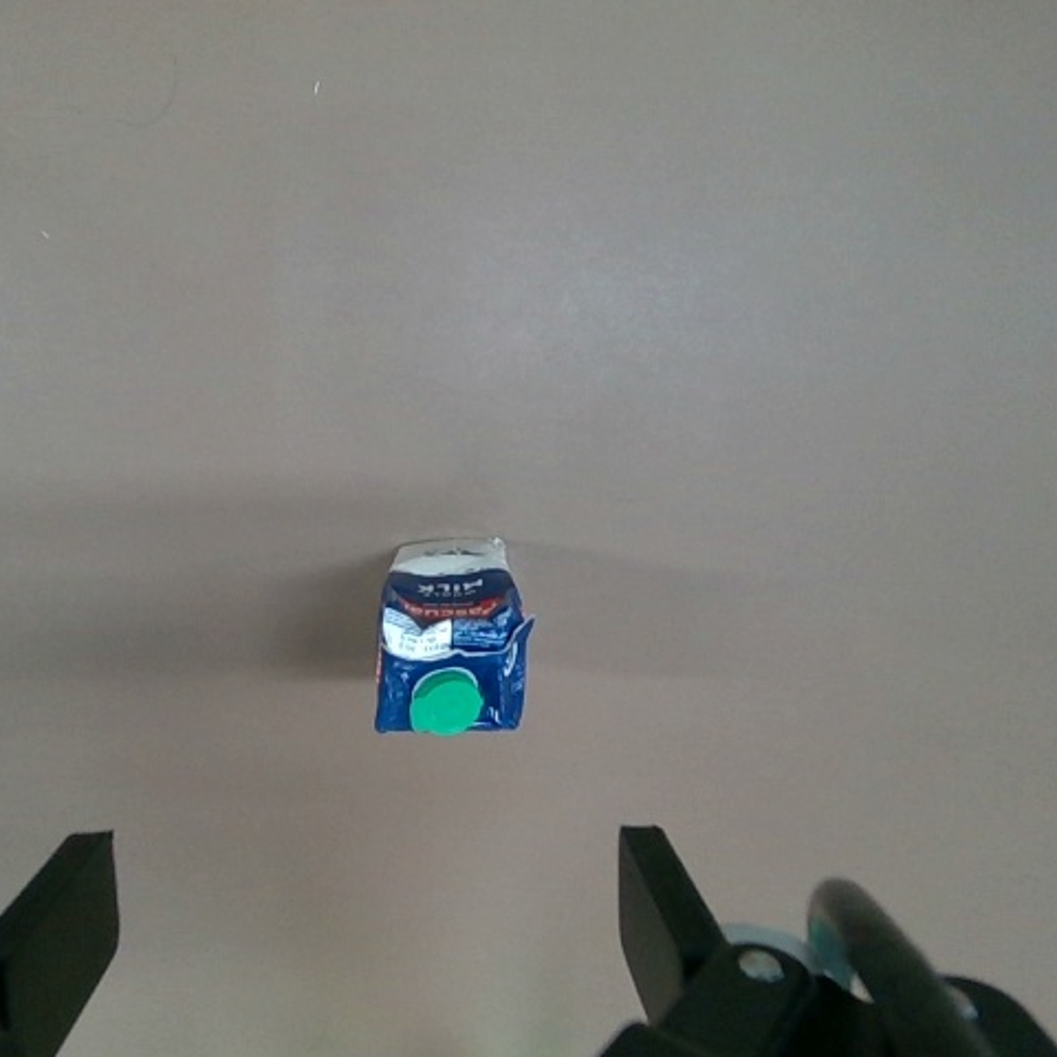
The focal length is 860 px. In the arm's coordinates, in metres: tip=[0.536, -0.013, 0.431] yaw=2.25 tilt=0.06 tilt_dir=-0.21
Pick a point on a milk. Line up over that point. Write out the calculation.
Milk: at (459, 661)
Spot straight below the gripper: (433, 521)
Gap right in the picture ≈ 0.018 m
Gap up in the picture ≈ -0.039 m
Picture right, in the arm's axes = (cos(yaw), sin(yaw)) = (cos(2.25), sin(2.25)) = (-0.628, 0.778)
Picture up, in the arm's axes = (-sin(yaw), cos(yaw)) = (-0.778, -0.628)
Move = gap right * picture right + gap up * picture up = 0.018 * (-0.628, 0.778) + (-0.039) * (-0.778, -0.628) = (0.019, 0.038) m
Goal = tip + move = (0.536, -0.013) + (0.019, 0.038) = (0.555, 0.025) m
Distance to move = sqrt(0.019^2 + 0.038^2) = 0.042 m
Lined up before the move (within 0.02 m)? 0.042 >= 0.02, so no
